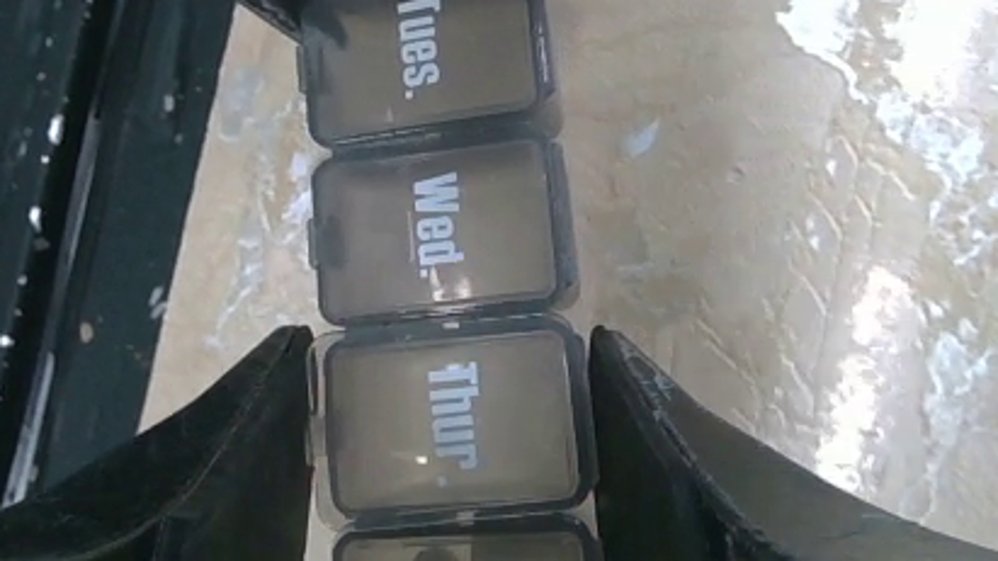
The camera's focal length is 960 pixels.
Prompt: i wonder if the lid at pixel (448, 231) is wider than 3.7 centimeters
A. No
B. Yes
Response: A

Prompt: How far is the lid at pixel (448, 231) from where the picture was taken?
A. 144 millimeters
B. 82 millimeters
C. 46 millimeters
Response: A

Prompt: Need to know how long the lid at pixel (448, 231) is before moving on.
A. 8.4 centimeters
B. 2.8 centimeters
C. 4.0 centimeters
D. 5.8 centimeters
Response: C

